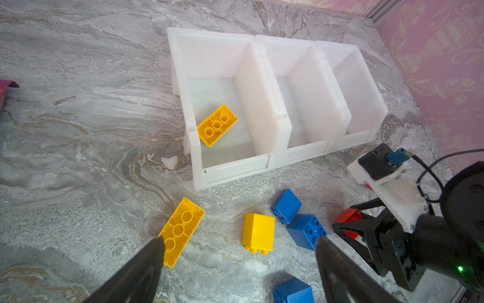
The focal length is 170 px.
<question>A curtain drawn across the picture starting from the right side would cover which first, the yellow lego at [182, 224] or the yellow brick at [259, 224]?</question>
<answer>the yellow brick</answer>
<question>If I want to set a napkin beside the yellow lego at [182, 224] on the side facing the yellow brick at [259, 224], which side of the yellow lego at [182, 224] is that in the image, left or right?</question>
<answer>right</answer>
